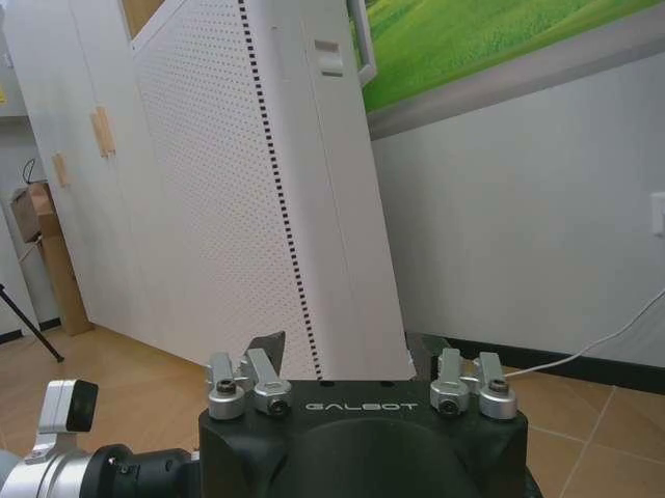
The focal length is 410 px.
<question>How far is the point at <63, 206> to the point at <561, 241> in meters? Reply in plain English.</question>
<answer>The direct distance between the point at <63, 206> and the point at <561, 241> works out to 2.29m.</answer>
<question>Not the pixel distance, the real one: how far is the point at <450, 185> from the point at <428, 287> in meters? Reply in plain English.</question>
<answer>From the point at <450, 185> to the point at <428, 287> it is 0.32m.</answer>
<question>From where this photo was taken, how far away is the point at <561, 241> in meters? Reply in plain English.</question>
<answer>In camera coordinates, the point at <561, 241> has a depth of 0.93m.</answer>
